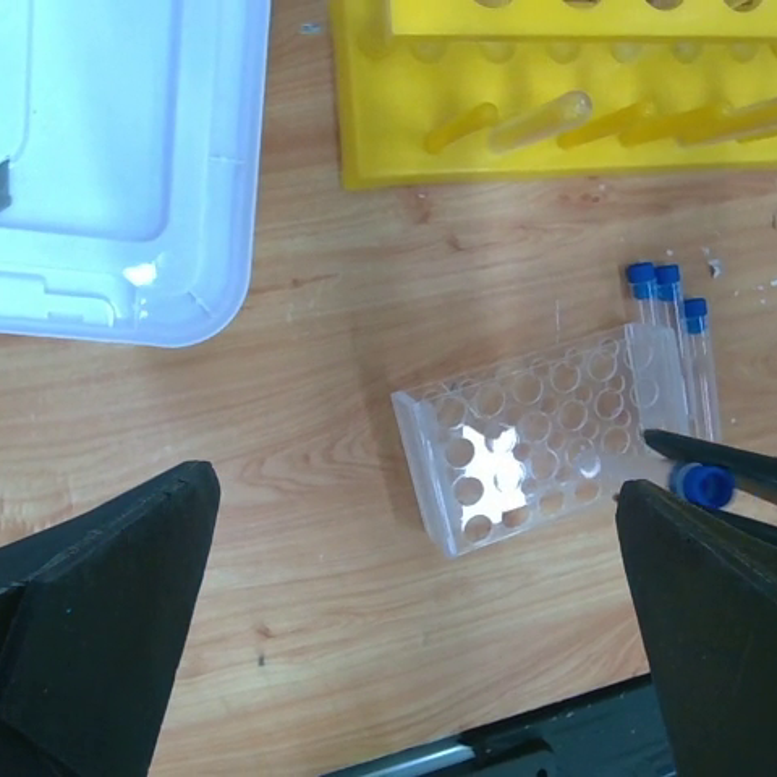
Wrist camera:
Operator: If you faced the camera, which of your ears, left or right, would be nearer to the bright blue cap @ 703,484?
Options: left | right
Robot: left
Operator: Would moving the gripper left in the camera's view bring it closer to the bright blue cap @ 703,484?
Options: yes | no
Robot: no
